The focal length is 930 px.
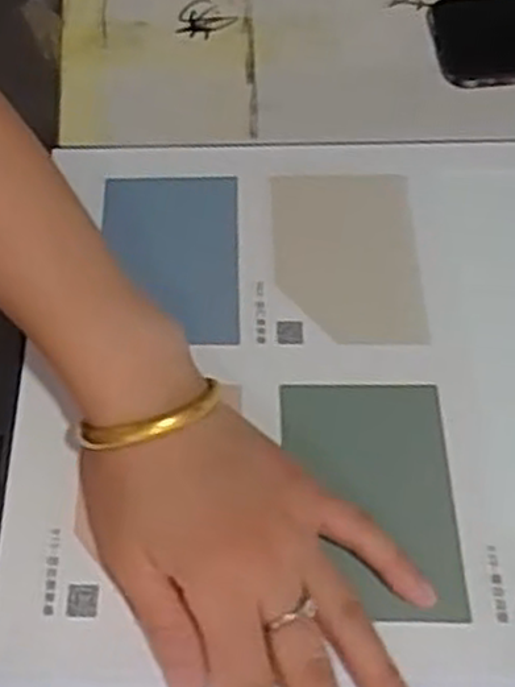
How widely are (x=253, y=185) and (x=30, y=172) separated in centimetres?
14.4

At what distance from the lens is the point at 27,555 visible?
39.0 centimetres

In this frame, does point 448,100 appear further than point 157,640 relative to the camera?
Yes

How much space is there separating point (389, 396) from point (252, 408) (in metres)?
0.061

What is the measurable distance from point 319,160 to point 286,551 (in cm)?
21.7

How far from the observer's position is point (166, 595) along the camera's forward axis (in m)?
0.364

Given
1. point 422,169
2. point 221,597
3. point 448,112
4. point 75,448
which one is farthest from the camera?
point 448,112

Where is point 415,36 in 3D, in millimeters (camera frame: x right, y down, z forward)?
(106, -206, 615)

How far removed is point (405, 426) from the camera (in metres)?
0.422

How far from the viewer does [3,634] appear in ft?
1.234

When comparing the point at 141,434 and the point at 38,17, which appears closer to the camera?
the point at 141,434

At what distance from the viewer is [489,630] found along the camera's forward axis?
15.10 inches

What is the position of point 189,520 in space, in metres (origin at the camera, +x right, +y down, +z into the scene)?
(-0.026, 0.064, 0.354)

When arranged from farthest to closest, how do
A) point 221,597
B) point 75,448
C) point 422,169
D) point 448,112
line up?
point 448,112 → point 422,169 → point 75,448 → point 221,597

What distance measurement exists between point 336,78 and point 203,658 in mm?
383

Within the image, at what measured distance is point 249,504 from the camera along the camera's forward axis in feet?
1.186

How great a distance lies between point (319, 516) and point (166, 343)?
0.091 metres

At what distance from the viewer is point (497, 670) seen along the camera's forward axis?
377mm

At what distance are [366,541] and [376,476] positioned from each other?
34mm

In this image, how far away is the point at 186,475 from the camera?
14.22 inches

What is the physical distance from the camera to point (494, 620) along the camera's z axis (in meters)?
0.385

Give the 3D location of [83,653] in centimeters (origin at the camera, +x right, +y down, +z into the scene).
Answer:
(-6.8, 11.9, 37.5)

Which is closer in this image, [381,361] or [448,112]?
[381,361]
